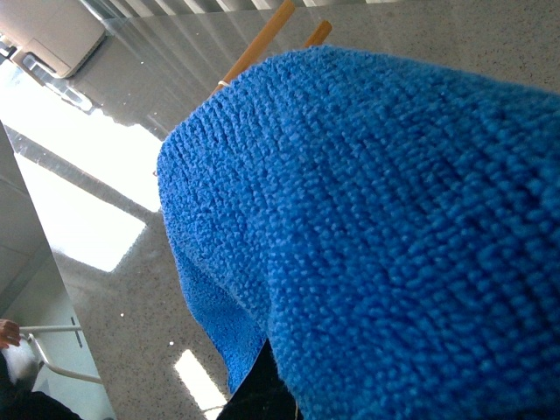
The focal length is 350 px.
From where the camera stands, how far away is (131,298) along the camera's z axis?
48.3 cm

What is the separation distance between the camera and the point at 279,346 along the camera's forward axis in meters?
0.063

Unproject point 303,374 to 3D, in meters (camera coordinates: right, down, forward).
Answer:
(0.004, 0.029, 0.062)

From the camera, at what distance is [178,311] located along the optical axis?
0.424 meters

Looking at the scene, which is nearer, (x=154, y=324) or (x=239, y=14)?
(x=154, y=324)

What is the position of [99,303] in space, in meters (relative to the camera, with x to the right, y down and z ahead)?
(-0.272, 0.133, 0.519)

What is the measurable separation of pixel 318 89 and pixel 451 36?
1.457 feet

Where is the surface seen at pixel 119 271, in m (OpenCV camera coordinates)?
(-0.246, 0.088, 0.530)

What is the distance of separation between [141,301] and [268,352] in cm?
45.6

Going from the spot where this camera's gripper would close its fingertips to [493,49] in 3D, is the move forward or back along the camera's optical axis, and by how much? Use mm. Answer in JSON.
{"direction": "forward", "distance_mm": 274}

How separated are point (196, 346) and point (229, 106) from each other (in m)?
0.361

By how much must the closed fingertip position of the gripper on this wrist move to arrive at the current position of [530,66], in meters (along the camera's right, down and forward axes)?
(0.239, -0.169, 0.240)

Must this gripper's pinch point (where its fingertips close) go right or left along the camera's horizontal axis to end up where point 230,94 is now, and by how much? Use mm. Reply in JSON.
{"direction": "left", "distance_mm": 19}

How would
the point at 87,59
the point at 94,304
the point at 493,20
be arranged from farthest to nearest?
the point at 87,59 > the point at 94,304 > the point at 493,20

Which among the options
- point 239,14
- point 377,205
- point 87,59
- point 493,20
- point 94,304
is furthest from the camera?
point 87,59

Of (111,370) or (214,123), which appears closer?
(214,123)

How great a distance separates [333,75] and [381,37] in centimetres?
49.2

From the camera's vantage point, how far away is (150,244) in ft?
1.709

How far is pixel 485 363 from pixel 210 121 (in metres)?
0.069

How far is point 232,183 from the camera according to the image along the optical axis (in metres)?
0.070

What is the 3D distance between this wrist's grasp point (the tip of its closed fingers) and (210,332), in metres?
0.041

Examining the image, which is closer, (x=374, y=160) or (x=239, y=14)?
(x=374, y=160)

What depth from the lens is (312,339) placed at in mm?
60

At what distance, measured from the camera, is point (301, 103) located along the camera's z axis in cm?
6.8

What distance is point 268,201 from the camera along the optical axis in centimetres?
6.5

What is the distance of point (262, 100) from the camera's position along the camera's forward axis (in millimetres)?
73

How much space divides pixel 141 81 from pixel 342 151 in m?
0.955
